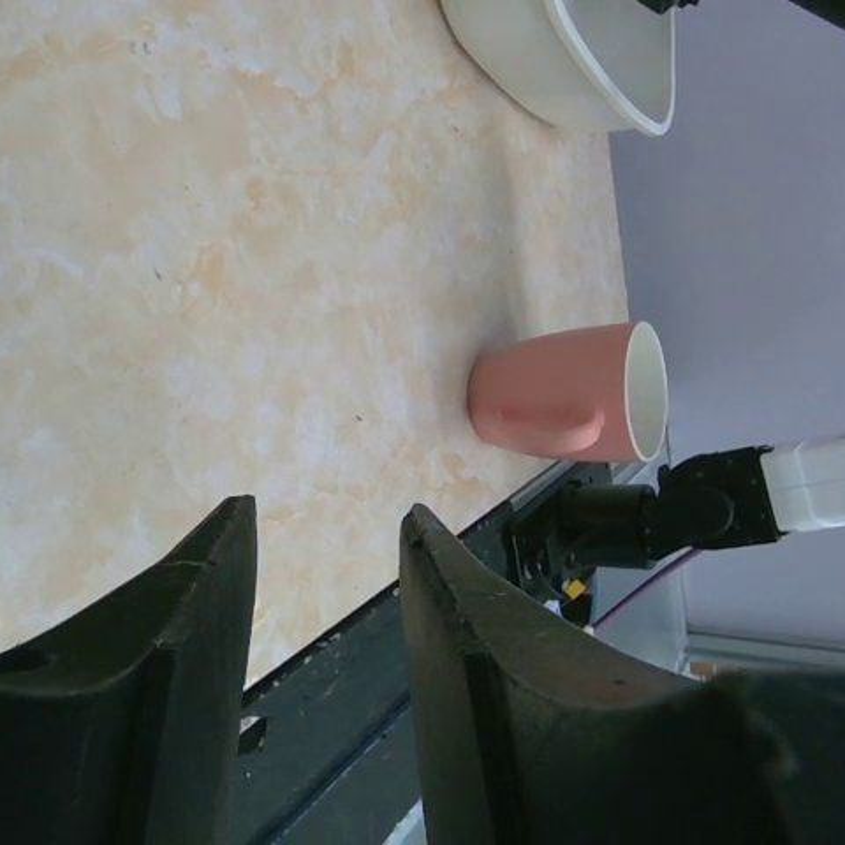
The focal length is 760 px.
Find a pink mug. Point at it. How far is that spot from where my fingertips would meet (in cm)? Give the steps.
Where the fingertips would meet: at (322, 521), depth ≈ 14.9 cm
Pink mug: at (565, 391), depth ≈ 42.7 cm
Ahead = object depth - fingertip depth = 42.7 - 14.9 = 27.8 cm
Right of the fingertips ≈ 13.7 cm
Down from the fingertips ≈ -3.7 cm
Total distance = √(ahead² + right² + down²) = √(27.8² + 13.7² + (-3.7)²) = 31.2 cm
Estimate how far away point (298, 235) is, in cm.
36.2
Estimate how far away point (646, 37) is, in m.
0.608
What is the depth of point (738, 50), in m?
0.702
